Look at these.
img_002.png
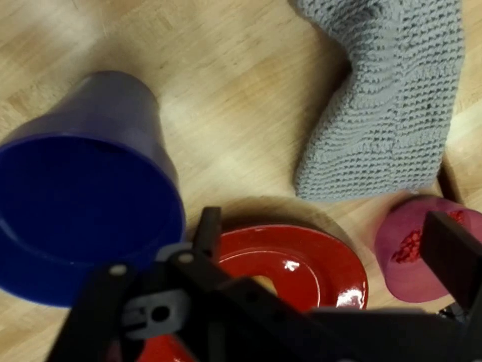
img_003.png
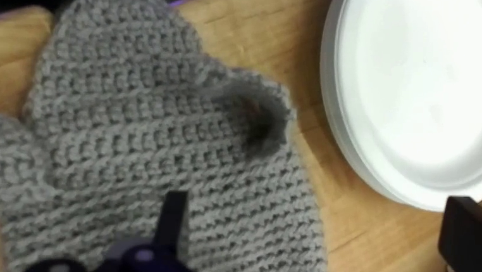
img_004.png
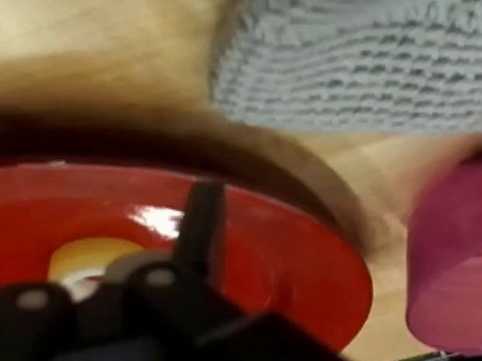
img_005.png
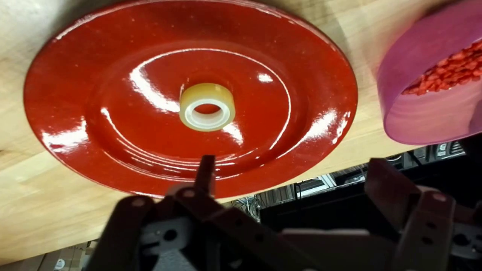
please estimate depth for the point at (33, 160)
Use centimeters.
29.4
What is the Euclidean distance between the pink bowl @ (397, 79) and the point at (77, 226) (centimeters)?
51.4
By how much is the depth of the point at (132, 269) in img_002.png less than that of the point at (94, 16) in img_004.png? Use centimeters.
9.9
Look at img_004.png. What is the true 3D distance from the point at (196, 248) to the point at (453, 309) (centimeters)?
22.3
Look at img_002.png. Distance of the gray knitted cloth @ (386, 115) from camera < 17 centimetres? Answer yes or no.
no
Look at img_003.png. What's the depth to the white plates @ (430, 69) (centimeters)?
27.0
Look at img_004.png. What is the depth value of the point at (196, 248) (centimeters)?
12.6
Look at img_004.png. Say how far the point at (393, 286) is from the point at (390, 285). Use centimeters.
0.4
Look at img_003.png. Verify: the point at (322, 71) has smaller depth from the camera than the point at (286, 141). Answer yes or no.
no
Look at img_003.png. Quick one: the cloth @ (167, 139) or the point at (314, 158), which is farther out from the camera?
point at (314, 158)
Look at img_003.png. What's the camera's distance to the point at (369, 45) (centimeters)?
24.9
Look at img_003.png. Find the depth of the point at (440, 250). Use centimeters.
16.1
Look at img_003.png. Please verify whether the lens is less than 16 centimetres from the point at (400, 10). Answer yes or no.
no
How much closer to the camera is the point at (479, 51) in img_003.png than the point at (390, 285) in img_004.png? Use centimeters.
8.1
